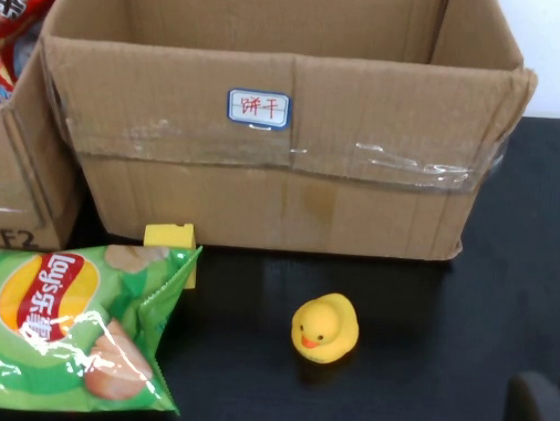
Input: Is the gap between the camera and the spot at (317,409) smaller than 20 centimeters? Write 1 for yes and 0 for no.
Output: 0
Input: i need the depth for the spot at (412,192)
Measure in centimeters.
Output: about 46.4 centimeters
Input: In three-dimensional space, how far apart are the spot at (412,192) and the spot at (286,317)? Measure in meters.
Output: about 0.130 meters
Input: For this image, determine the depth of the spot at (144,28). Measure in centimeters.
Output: about 59.3 centimeters
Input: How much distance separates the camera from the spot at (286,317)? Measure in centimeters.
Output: about 49.4 centimeters
